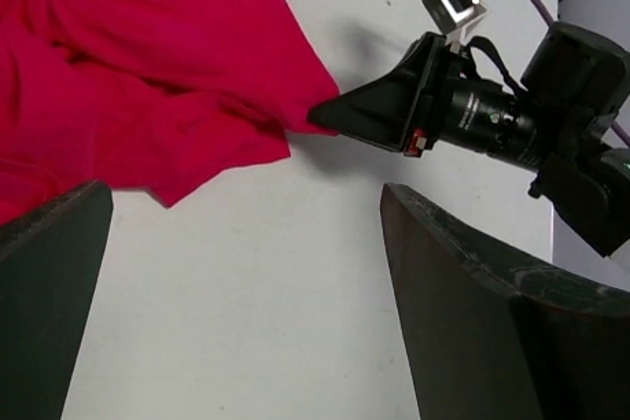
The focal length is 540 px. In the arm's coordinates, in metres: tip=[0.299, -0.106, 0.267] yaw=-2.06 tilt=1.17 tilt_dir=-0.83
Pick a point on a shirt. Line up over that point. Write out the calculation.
Shirt: at (40, 76)
Where the gripper would land: (8, 210)
Error right in the picture ≈ -0.005 m, after correcting for the viewing angle (in raw pixels, the point is right of the landing spot)
Error up in the picture ≈ 0.075 m
Picture right, in the arm's axes = (cos(yaw), sin(yaw)) = (cos(-2.06), sin(-2.06)) = (-0.470, -0.883)
Picture up, in the arm's axes = (-sin(yaw), cos(yaw)) = (0.883, -0.470)
Move = error right × picture right + error up × picture up = -0.005 × (-0.470, -0.883) + 0.075 × (0.883, -0.470) = (0.069, -0.031) m
New position = tip + move = (0.299, -0.106) + (0.069, -0.031) = (0.368, -0.137) m
Length of the move = √(0.069² + (-0.031)²) = 0.076 m
Lined up before the move (within 0.02 m)? 0.076 ≥ 0.02, so no
